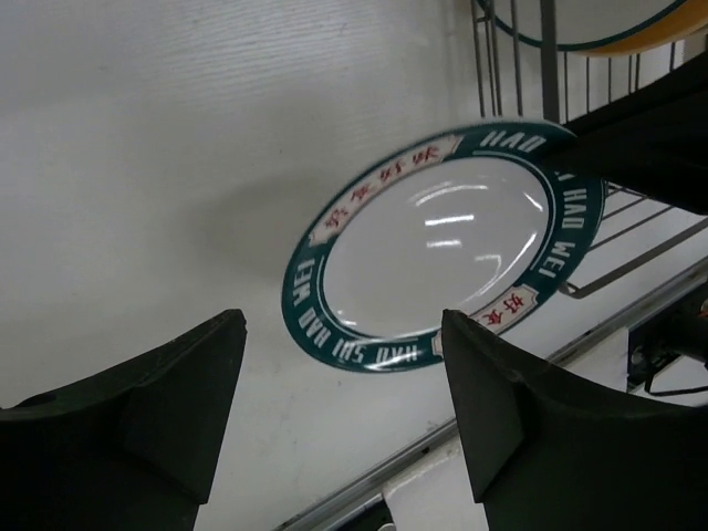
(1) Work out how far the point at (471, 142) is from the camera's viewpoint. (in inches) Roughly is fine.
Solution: 7 in
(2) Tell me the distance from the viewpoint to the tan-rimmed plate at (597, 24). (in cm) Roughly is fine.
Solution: 29 cm
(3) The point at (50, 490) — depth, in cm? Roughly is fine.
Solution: 6 cm
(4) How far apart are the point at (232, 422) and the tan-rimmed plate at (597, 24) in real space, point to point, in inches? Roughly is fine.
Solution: 16 in
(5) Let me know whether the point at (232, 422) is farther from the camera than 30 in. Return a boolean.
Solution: False
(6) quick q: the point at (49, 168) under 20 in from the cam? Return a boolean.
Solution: True
